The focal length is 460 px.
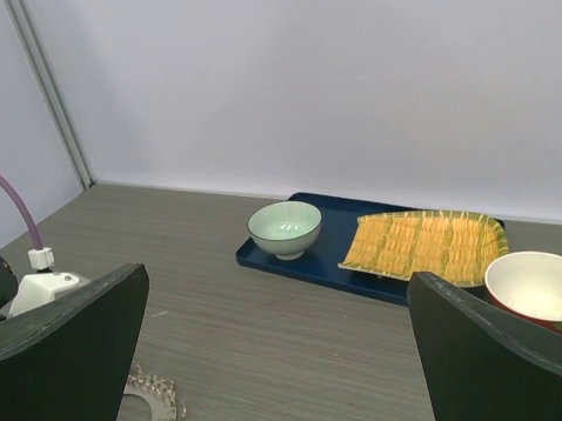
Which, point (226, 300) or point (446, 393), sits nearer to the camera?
point (446, 393)

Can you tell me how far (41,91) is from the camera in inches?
38.41

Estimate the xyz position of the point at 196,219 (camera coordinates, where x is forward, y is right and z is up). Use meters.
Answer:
(0.846, -0.154, -0.017)

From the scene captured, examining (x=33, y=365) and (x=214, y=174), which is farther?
(x=214, y=174)

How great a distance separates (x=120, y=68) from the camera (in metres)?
0.897

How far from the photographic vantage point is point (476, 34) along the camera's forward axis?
62.8 cm

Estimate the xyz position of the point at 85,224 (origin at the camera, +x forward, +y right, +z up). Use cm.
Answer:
(89.4, -38.1, -2.7)

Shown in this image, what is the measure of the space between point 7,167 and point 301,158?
59.2 cm

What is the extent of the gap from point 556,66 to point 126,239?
2.350ft

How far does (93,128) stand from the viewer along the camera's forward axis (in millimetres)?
1010

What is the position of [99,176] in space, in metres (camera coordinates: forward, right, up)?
(1.083, -0.427, 0.078)

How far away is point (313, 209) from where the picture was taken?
711 millimetres

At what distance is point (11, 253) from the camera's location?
2.753 feet

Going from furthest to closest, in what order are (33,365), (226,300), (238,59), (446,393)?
(238,59), (226,300), (446,393), (33,365)

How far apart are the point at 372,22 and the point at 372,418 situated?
1.741ft

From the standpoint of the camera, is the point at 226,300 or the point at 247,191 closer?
the point at 226,300

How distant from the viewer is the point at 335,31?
0.701 m

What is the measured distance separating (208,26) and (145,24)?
0.131 m

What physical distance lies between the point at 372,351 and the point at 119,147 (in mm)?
730

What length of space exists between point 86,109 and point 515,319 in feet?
3.391

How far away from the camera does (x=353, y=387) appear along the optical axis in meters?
0.485

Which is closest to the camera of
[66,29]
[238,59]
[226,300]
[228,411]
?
[228,411]

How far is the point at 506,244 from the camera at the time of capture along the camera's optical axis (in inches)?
23.55
